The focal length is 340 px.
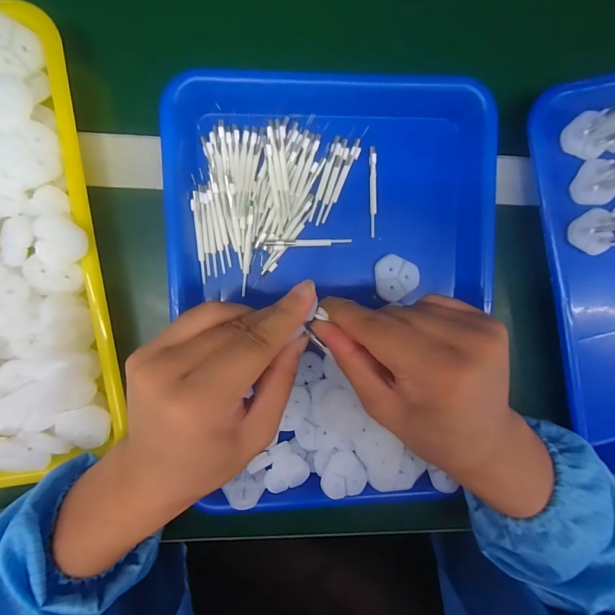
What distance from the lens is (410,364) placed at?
16.9 cm

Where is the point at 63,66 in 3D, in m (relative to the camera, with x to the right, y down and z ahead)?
(-0.167, -0.165, 0.233)

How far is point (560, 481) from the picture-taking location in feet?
0.712

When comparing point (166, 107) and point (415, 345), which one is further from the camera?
point (166, 107)

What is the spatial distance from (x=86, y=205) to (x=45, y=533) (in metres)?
0.213

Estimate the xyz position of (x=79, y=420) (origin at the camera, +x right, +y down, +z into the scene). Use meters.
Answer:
(-0.169, 0.084, 0.251)

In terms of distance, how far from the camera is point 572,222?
291mm

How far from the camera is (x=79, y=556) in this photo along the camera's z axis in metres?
0.203

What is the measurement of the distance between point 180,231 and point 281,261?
7.9 cm

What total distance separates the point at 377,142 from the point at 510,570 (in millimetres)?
337

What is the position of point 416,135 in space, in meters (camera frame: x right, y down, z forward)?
(0.088, -0.139, 0.274)

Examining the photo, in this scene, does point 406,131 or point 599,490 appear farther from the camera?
point 406,131

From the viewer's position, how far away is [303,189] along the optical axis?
268mm

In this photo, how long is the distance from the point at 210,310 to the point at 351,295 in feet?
0.426

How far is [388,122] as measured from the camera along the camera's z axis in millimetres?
270

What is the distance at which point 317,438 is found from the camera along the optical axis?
0.271m

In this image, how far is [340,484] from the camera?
0.880 ft

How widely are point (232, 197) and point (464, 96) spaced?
19.2 centimetres

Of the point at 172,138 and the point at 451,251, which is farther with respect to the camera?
the point at 451,251

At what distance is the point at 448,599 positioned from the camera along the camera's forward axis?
0.255m

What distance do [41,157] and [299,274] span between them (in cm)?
19.6
